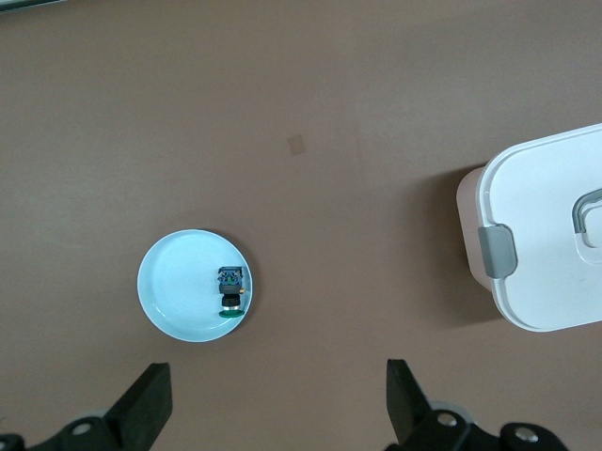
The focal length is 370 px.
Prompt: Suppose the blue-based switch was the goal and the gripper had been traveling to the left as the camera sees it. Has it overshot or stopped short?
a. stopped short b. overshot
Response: a

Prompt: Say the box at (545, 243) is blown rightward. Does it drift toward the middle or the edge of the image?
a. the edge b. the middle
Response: a

